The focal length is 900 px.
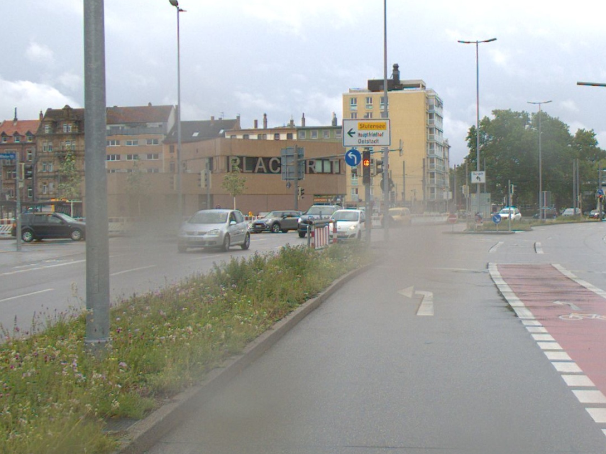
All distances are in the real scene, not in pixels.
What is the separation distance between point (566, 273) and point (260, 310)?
1230 centimetres

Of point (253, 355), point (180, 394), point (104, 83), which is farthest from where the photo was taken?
point (253, 355)

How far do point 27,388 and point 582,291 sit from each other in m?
12.6

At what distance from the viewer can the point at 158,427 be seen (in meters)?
6.13

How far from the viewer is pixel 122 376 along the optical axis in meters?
7.20

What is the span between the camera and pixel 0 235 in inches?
2304

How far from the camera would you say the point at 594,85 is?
29.5m

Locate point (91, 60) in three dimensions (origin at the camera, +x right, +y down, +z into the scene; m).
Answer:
(-1.87, -1.41, 8.21)

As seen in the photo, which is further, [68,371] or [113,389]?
[68,371]

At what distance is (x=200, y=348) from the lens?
26.0ft

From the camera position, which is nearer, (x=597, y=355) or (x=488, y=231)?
(x=597, y=355)

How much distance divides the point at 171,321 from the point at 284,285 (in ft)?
15.4

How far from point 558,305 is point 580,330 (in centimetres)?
320

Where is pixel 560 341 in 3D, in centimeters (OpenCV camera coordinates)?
(302, 130, 1038)

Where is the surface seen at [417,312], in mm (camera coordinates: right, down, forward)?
(1697, 1224, 13293)

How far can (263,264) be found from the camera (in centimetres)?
1733

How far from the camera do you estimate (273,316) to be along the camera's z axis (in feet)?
38.0

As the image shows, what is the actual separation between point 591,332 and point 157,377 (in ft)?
20.2

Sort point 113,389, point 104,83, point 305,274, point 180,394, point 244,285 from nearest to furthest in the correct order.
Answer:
1. point 113,389
2. point 180,394
3. point 104,83
4. point 244,285
5. point 305,274

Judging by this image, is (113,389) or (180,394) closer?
(113,389)

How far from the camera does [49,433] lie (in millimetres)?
5299

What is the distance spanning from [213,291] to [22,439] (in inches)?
308

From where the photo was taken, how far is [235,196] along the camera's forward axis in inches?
2841
